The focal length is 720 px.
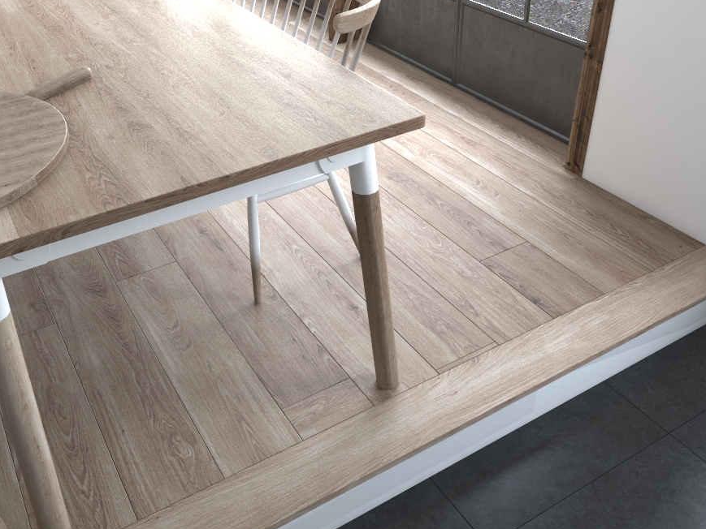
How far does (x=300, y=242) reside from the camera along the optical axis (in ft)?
7.75

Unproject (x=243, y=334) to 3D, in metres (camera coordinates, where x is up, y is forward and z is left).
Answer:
(-0.20, 2.01, 0.31)

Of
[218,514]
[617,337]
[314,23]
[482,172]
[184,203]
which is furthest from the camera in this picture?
[314,23]

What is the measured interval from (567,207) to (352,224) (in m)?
0.81

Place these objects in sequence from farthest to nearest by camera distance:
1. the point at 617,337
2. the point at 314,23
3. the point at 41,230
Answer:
the point at 314,23 → the point at 617,337 → the point at 41,230

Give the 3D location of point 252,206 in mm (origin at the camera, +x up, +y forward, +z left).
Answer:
(161, 1972, 279)

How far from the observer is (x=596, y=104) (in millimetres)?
2491

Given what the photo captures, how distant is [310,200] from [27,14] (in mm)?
1082

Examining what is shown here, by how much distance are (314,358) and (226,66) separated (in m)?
0.79

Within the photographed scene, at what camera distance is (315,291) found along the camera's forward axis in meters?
2.16

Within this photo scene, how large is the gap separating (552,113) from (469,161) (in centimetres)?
42

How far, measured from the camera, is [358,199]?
4.97 feet

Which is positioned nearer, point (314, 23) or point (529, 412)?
point (529, 412)

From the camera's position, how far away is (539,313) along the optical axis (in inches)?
81.0

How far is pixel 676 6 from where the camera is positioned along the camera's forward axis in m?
2.11

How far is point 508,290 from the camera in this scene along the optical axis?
214 centimetres

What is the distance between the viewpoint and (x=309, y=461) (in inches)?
65.4

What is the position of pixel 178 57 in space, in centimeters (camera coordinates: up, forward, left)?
(50, 169, 42)

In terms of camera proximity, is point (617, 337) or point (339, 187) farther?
point (339, 187)

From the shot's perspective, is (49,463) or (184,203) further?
(49,463)

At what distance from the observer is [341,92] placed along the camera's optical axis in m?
1.49

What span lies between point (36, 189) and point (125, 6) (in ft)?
3.42

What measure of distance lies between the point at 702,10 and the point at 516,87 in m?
1.02
